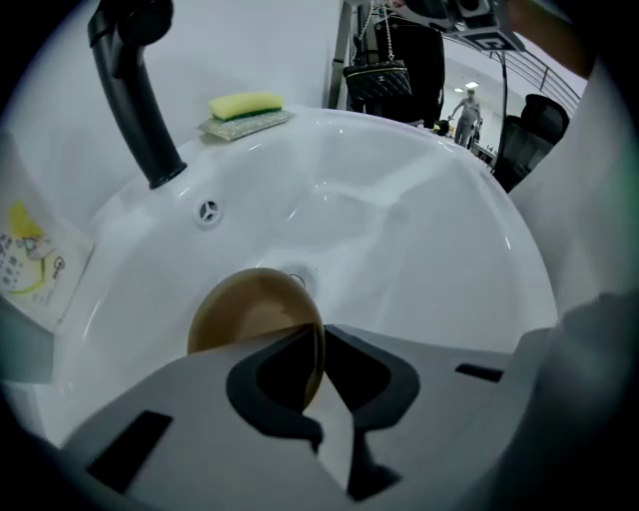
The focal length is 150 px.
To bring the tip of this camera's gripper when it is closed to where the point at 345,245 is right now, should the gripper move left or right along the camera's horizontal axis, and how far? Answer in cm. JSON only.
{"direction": "right", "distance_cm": 3.2}

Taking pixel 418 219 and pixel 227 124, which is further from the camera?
pixel 418 219

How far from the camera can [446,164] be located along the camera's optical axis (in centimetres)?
18.0

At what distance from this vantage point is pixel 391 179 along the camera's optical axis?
9.36 inches

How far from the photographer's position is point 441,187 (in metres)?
0.193

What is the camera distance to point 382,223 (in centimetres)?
23.6

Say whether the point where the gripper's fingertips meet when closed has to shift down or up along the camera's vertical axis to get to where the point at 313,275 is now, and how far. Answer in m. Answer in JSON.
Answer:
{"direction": "up", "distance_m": 0.023}

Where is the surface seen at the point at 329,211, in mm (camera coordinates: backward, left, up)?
(-247, -20, 70)

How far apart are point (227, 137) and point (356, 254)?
0.225 meters

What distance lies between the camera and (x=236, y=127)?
13.8cm

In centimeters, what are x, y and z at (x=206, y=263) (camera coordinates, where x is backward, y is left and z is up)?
(-13.7, 11.8, -1.2)

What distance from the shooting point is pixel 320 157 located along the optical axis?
0.811 feet

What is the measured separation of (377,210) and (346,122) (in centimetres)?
17.1

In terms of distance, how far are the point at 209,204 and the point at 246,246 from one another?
71mm

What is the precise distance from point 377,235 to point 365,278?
77mm

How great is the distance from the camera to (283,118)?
0.180 meters

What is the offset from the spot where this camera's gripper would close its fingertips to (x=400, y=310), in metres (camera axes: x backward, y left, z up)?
(-0.058, -0.095, -0.020)

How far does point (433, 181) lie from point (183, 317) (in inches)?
15.42

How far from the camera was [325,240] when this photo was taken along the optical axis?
22.0cm

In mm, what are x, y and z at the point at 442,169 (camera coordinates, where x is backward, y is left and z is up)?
(-186, -203, 137)

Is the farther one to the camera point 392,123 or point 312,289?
point 392,123

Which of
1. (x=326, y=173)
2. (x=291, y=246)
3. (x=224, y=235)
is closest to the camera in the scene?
(x=224, y=235)

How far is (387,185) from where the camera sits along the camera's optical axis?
24.5 centimetres

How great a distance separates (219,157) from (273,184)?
76 millimetres

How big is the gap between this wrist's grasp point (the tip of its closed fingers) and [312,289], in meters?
0.078

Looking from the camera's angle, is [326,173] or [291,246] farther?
[326,173]

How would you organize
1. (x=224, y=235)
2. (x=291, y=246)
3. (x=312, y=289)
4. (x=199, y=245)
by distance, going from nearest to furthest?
(x=199, y=245)
(x=224, y=235)
(x=312, y=289)
(x=291, y=246)
